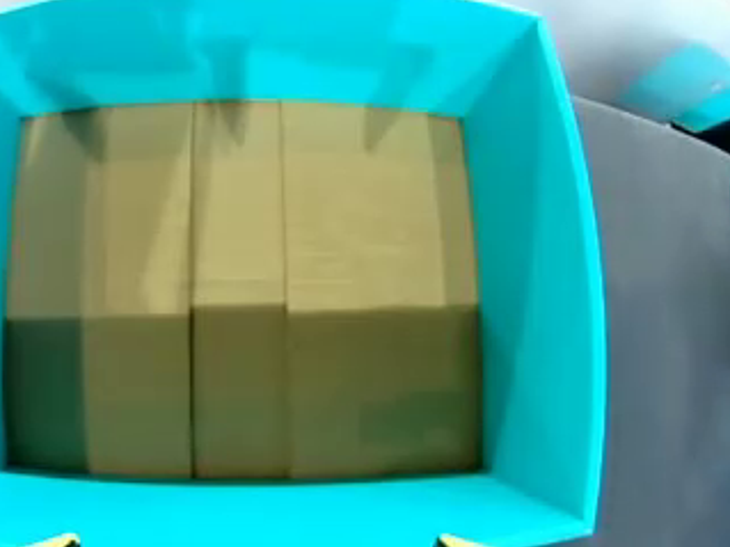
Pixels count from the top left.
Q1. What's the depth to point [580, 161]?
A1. 24.7 centimeters

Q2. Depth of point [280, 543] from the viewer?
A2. 19.9 centimeters

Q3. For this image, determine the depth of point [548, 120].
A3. 26.5 centimeters

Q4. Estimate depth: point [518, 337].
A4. 30.6 centimeters

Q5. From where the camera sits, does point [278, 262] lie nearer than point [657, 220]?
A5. Yes

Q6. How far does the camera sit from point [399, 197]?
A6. 36.2 centimeters

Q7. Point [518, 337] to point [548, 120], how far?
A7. 13.8 centimeters

